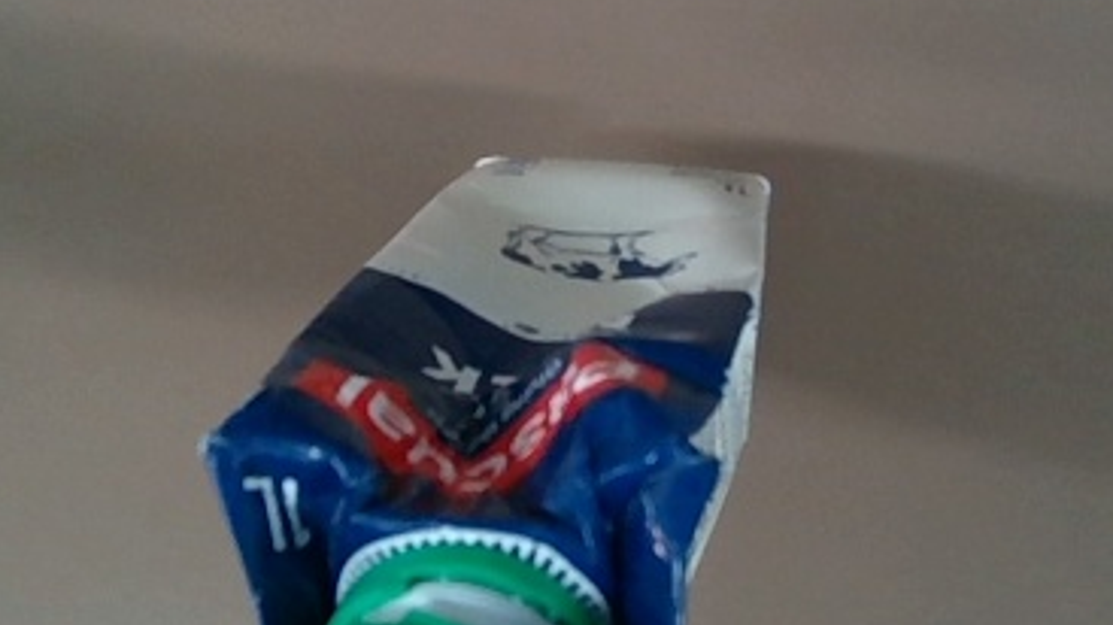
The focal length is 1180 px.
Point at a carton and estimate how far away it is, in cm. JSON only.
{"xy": [495, 441], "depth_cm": 12.6}
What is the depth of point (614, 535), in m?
0.116
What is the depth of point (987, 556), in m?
0.438
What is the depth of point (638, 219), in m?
0.232
